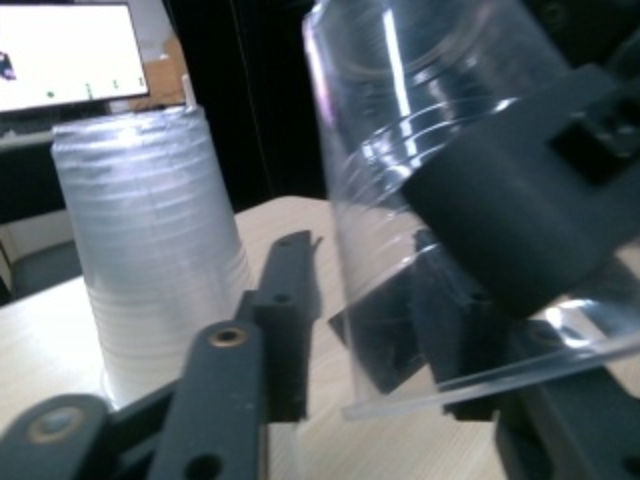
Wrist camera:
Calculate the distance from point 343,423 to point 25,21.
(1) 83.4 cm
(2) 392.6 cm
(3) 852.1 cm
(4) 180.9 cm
(4) 180.9 cm
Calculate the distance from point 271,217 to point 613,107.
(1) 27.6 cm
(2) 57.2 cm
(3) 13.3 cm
(2) 57.2 cm
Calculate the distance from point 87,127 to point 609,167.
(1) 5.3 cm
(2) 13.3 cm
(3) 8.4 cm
(2) 13.3 cm
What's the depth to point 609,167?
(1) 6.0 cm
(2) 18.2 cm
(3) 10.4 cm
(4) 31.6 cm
(1) 6.0 cm
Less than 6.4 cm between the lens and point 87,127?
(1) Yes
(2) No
(2) No
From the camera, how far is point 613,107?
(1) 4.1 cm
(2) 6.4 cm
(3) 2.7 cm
(2) 6.4 cm
